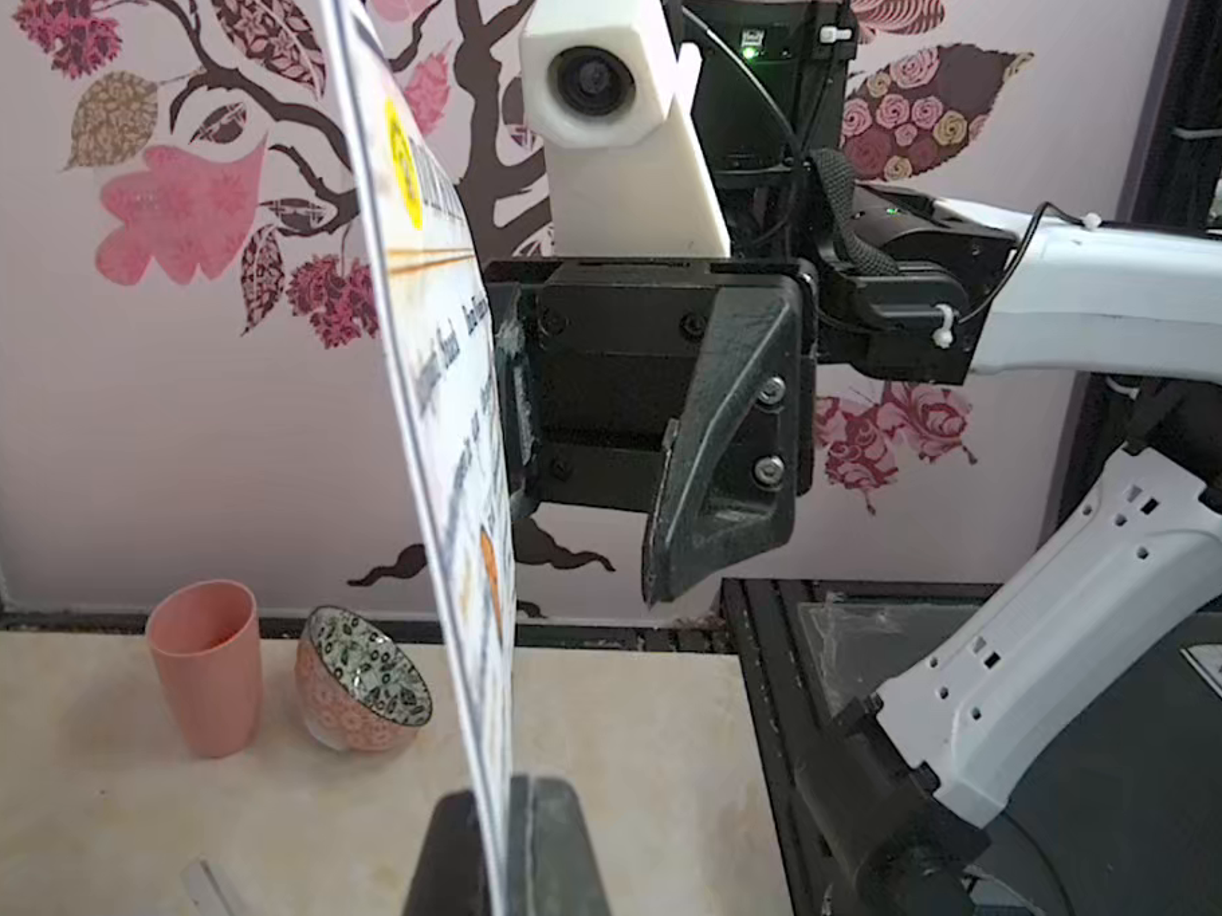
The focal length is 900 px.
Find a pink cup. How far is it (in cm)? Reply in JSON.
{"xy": [197, 668], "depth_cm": 63.6}
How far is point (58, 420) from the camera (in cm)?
81.2
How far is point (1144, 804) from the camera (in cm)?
62.8
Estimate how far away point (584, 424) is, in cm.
28.1
